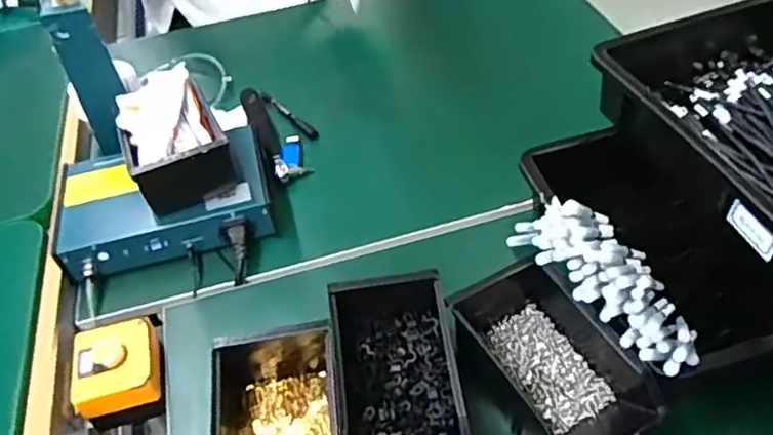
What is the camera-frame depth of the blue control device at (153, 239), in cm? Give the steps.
Edge pixels: (57, 227), (266, 182)
Actual size across the view ≈ 24.6 cm
Apparent size = √((266 - 57)² + (227 - 182)²) = 214 px
Focal length ≈ 640 px
Depth = focal length × actual size / apparent size = 640 × 24.6 / 214 = 73.6 cm
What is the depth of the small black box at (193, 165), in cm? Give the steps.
Edge pixels: (182, 83), (237, 181)
Actual size across the view ≈ 12.5 cm
Apparent size = √((237 - 182)² + (181 - 83)²) = 112 px
Depth = focal length × actual size / apparent size = 640 × 12.5 / 112 = 71.4 cm
